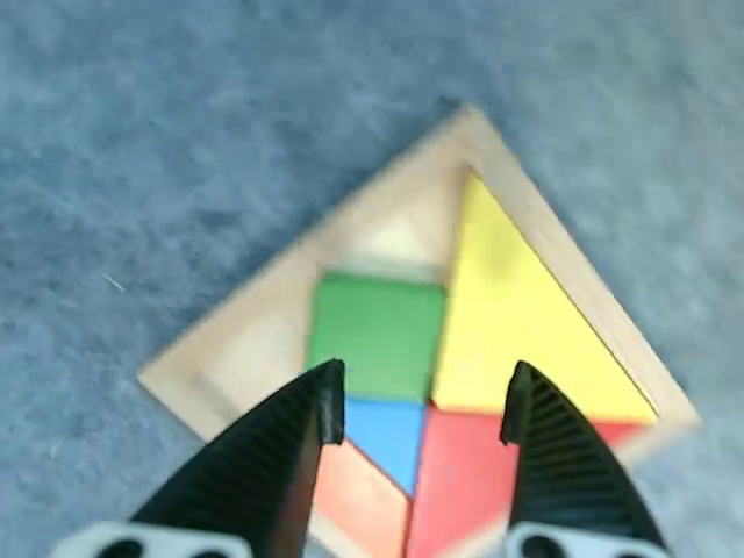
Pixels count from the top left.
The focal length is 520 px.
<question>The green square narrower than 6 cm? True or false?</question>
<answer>True</answer>
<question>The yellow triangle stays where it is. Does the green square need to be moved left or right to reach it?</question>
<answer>right</answer>
